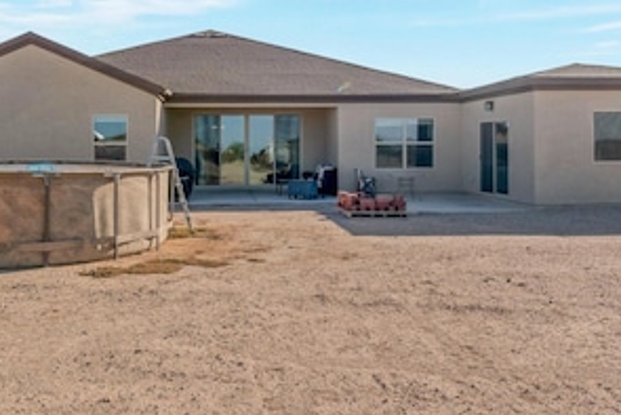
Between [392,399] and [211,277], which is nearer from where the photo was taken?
[392,399]

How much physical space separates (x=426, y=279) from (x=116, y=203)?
457 centimetres

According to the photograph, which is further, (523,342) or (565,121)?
(565,121)

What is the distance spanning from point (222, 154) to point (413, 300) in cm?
1508

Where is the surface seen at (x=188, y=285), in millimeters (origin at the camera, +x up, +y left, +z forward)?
(-935, 1497, 8852)

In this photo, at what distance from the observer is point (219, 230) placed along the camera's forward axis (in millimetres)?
13791

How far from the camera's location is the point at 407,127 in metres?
21.2

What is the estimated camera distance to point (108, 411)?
15.9ft

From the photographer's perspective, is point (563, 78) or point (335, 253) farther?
point (563, 78)

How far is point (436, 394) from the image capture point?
5303 millimetres

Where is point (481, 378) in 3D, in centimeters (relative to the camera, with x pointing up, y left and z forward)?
(-126, -126, 568)

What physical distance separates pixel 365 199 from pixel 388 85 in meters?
7.09

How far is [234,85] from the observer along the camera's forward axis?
826 inches

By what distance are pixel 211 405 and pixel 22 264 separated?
5774 mm

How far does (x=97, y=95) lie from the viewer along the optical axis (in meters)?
18.0

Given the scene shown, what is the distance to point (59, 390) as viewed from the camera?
5.21m

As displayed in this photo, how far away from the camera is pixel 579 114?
59.0 feet

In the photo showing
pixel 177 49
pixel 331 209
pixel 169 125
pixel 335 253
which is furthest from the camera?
pixel 177 49

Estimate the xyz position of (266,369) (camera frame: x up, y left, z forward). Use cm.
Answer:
(-125, 36, 576)

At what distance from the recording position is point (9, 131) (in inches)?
704

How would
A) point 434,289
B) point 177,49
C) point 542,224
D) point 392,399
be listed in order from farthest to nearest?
1. point 177,49
2. point 542,224
3. point 434,289
4. point 392,399

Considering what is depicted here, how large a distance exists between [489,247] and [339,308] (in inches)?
188

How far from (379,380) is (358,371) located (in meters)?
0.23
